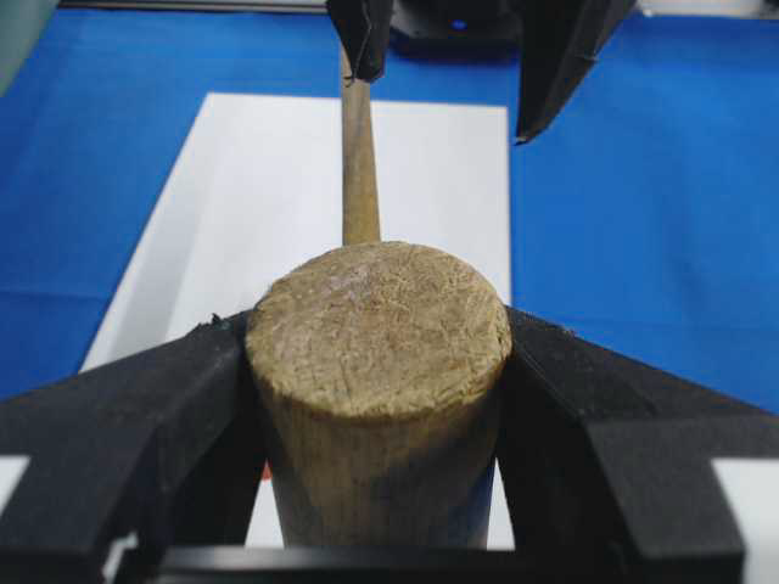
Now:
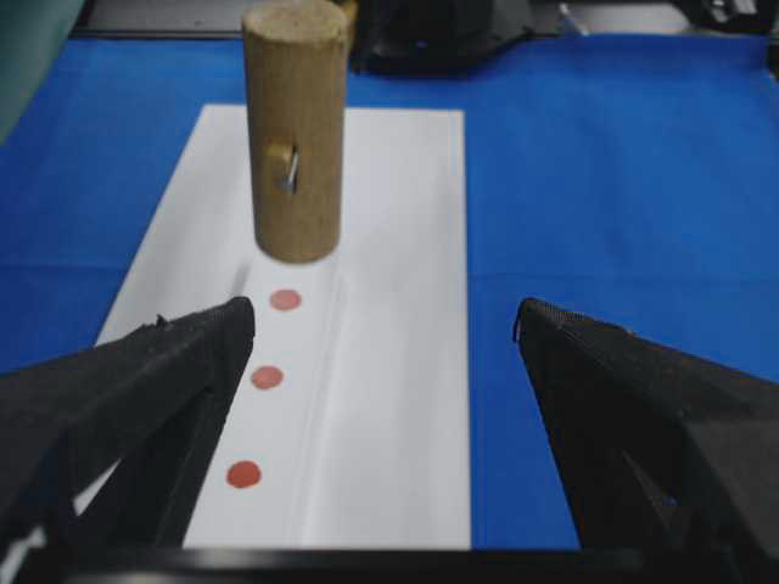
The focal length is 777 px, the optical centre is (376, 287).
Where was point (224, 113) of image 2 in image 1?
[231, 104]
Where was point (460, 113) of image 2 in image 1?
[503, 110]
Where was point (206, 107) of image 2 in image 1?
[210, 96]
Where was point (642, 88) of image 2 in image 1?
[715, 81]
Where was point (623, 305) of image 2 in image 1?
[701, 364]
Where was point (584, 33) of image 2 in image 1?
[648, 13]
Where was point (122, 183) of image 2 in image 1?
[109, 188]
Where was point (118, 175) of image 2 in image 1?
[106, 179]
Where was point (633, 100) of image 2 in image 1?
[705, 96]
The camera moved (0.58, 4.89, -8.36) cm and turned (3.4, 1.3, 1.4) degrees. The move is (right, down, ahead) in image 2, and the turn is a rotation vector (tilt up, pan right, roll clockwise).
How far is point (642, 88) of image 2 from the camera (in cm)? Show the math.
In image 1: (715, 81)
Lens distortion: small
Corrected for the turn = (715, 81) rotated by (-3.4, -1.3, -1.4) degrees = (685, 124)
Parallax in x = 685 - 642 = 43 px
Pixels from centre = 685 - 376 = 309 px
Depth = (focal length * move right - pixels from centre * move ahead) / parallax = (777 * 0.58 - 309 * (-8.36)) / 43 = (450.66 - (-2583.24)) / 43 = 3033.9 / 43 = 70.6 cm
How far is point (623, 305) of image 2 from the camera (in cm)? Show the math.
In image 1: (701, 364)
Lens distortion: small
Corrected for the turn = (701, 364) rotated by (-3.4, -1.3, -1.4) degrees = (685, 402)
Parallax in y = 402 - 305 = 97 px
Pixels from centre = 402 - 287 = 115 px
Depth = (focal length * move down - pixels from centre * move ahead) / parallax = (777 * 4.89 - 115 * (-8.36)) / 97 = (3799.53 - (-961.4)) / 97 = 4760.93 / 97 = 49.1 cm
